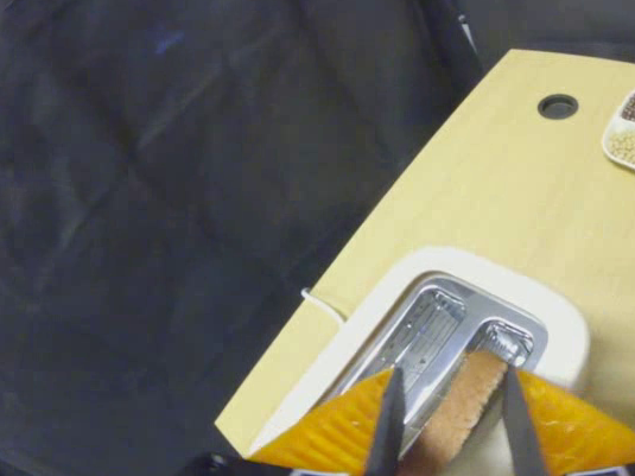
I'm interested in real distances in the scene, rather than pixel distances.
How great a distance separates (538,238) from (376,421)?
309mm

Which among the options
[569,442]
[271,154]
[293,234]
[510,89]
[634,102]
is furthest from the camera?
[293,234]

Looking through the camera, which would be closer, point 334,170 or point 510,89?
point 510,89

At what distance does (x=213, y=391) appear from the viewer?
31.41 inches

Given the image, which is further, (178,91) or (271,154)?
(271,154)

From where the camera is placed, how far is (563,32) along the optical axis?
1.517 ft

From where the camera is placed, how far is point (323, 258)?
775 mm

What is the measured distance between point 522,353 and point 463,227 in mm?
261

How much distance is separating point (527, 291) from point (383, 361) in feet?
0.294

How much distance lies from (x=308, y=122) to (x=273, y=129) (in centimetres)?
6.2

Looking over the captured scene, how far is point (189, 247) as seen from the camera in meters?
0.648

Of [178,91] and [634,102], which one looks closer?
[634,102]

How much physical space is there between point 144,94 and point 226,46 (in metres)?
0.146

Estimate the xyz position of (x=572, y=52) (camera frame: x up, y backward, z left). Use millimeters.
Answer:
(361, -470, -390)

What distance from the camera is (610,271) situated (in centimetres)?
27.2

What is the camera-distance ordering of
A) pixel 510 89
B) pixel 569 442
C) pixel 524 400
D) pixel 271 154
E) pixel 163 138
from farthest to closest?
pixel 271 154
pixel 163 138
pixel 510 89
pixel 524 400
pixel 569 442

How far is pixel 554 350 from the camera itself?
13.7 cm

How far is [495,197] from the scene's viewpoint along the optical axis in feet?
1.283

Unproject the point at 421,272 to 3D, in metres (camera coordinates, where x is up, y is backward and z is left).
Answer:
(-0.022, -0.209, -0.057)

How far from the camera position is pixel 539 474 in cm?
6.6

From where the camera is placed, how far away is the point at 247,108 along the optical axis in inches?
23.00

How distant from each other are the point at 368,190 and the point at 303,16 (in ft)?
1.283

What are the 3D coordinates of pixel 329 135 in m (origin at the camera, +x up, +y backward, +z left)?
(0.200, -0.658, -0.013)
